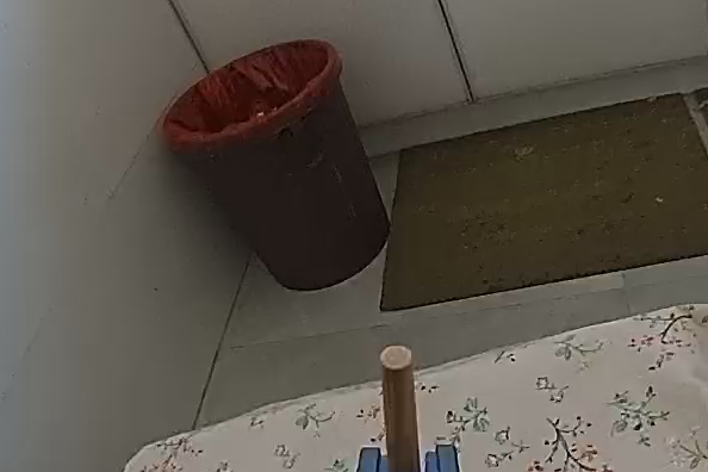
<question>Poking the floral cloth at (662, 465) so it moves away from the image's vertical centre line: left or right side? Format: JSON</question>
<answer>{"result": "left"}</answer>
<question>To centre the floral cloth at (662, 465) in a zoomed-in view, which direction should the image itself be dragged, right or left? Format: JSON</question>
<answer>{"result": "left"}</answer>
